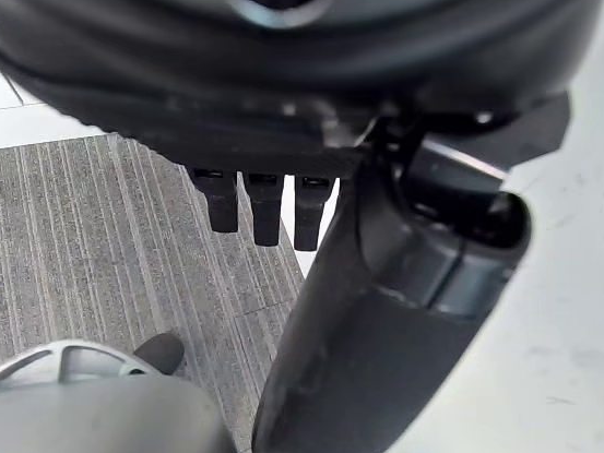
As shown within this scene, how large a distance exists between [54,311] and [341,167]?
644mm

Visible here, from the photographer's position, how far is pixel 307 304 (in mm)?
73

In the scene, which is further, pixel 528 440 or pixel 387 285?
pixel 528 440

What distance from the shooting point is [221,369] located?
54.6 cm

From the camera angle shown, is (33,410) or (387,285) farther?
(33,410)

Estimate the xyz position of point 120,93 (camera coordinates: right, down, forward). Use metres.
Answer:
(-0.026, -0.019, 0.050)

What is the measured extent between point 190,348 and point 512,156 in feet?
1.922

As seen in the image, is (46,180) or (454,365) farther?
(46,180)

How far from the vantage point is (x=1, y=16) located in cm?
4.1

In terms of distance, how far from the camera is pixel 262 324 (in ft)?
1.927

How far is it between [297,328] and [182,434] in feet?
0.443

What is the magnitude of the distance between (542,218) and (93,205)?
0.687 metres

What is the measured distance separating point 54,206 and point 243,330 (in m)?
0.405

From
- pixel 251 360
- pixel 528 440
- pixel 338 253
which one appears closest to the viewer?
pixel 338 253

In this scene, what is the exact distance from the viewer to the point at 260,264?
24.92 inches

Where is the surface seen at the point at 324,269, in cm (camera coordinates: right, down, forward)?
(0.5, 0.9, 6.8)

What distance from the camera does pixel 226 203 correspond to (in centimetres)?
14.7

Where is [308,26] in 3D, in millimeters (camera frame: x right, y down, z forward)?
(1, -24, 42)

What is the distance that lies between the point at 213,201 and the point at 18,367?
17.0 centimetres

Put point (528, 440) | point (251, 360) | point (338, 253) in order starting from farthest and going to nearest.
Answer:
1. point (251, 360)
2. point (528, 440)
3. point (338, 253)

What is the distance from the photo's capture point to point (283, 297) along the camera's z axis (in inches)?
24.24

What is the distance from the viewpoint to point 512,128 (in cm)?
5.1

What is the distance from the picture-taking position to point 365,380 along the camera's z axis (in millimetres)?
64
